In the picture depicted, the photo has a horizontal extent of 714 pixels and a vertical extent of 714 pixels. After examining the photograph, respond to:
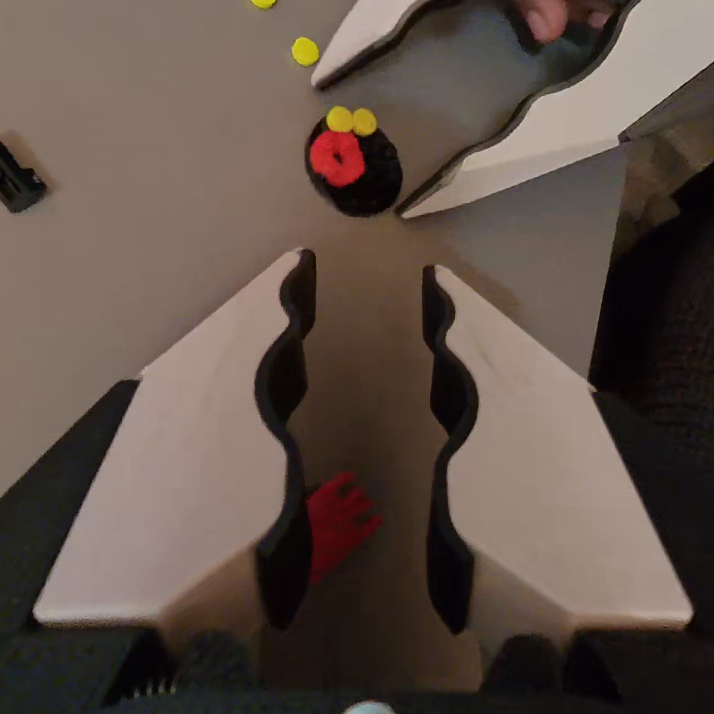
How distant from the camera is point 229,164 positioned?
163 millimetres

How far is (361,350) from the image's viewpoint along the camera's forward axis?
0.567 feet

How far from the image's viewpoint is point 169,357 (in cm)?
10.2

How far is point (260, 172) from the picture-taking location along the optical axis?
0.549 ft

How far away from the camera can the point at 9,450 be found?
0.418ft

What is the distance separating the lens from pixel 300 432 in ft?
0.523

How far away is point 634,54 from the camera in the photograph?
0.154 m

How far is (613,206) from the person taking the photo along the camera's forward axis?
0.247 m
